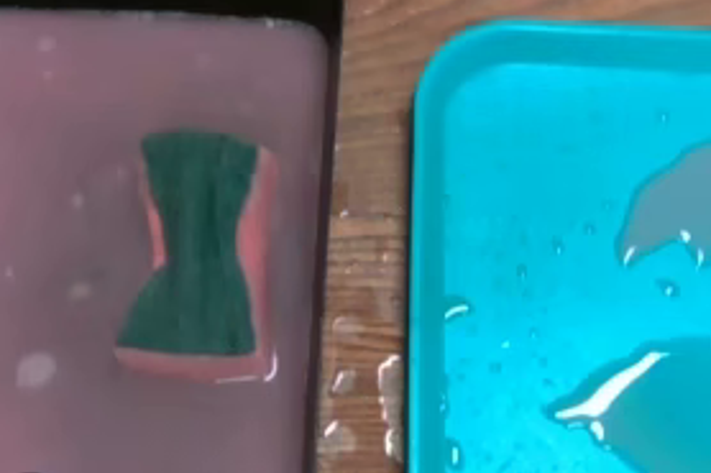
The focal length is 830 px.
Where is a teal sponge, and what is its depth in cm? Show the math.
Position in the image: (200, 251)
Edge pixels: (192, 377), (221, 133)
Size in pixels = √((221 - 192)² + (377 - 133)²) = 246 px
Physical size ≈ 9.2 cm
Distance = focal length × physical size / size in pixels = 830 × 9.2 / 246 = 31.0 cm
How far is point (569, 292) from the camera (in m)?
0.342
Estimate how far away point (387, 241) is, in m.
0.346
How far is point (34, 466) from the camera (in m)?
0.296
